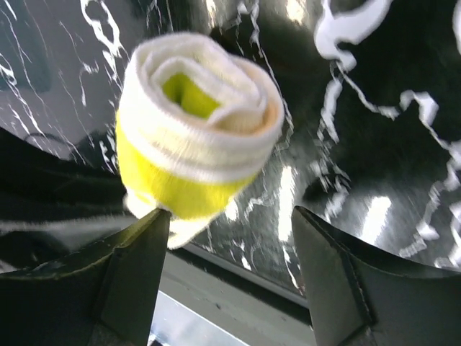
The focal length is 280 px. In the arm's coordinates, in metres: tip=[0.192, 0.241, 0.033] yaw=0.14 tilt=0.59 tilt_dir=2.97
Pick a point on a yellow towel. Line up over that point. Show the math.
Yellow towel: pixel (200, 112)
Spot straight below the gripper: (253, 185)
Offset right in the image ≈ -0.008 m
Offset up in the image ≈ 0.060 m
Image right, in the arm's axes = (cos(yaw), sin(yaw)) = (cos(0.14), sin(0.14)) = (0.990, 0.140)
Image up, in the arm's axes = (-sin(yaw), cos(yaw)) = (-0.140, 0.990)
Move = offset right × image right + offset up × image up = -0.008 × (0.990, 0.140) + 0.060 × (-0.140, 0.990) = (-0.016, 0.058) m
Target = tip + move = (0.192, 0.241) + (-0.016, 0.058) = (0.176, 0.299) m
Distance to move = √((-0.016)² + 0.058²) = 0.060 m
Lined up before the move (within 0.02 m)? 0.060 ≥ 0.02, so no
